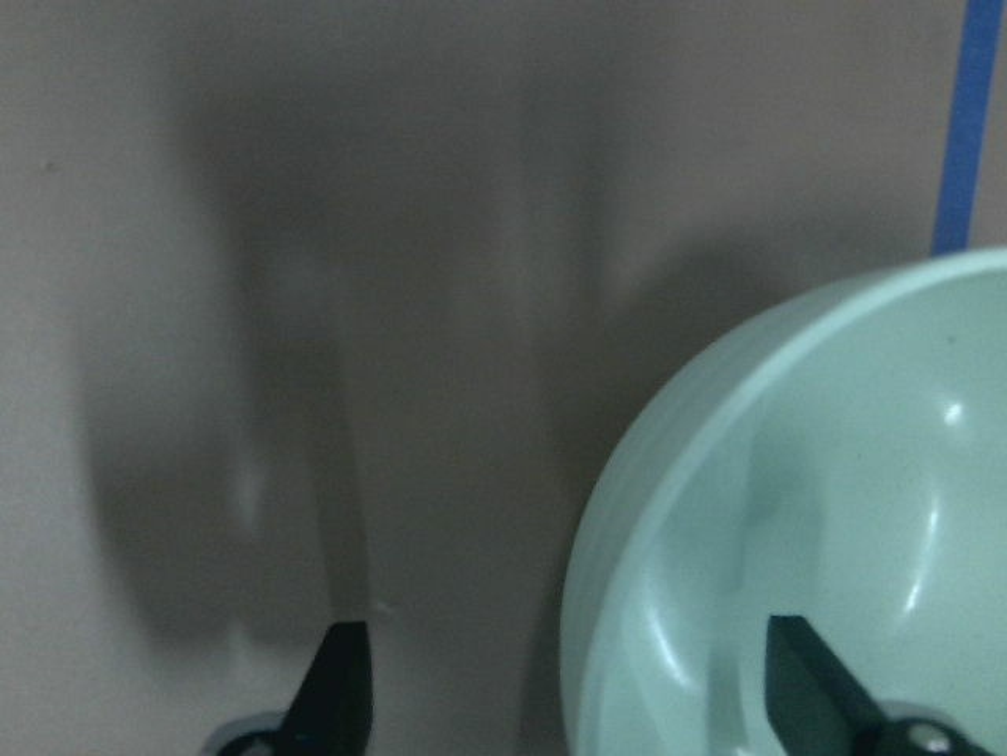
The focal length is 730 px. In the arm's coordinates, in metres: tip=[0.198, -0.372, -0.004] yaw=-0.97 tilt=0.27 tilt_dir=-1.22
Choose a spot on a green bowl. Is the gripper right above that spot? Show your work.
Green bowl: at (812, 473)
Going straight down, the gripper lands at: (559, 634)
Gap right in the picture ≈ 0.058 m
Gap up in the picture ≈ 0.034 m
Picture right, in the arm's axes = (cos(yaw), sin(yaw)) = (cos(-0.97), sin(-0.97)) = (0.565, -0.825)
Picture up, in the arm's axes = (-sin(yaw), cos(yaw)) = (0.825, 0.565)
Move = gap right · picture right + gap up · picture up = 0.058 · (0.565, -0.825) + 0.034 · (0.825, 0.565) = (0.061, -0.029) m
Goal = tip + move = (0.198, -0.372) + (0.061, -0.029) = (0.259, -0.401) m
Length of the move = √(0.061² + (-0.029)²) = 0.068 m
Lined up (within 0.02 m)? 0.068 ≥ 0.02, so no
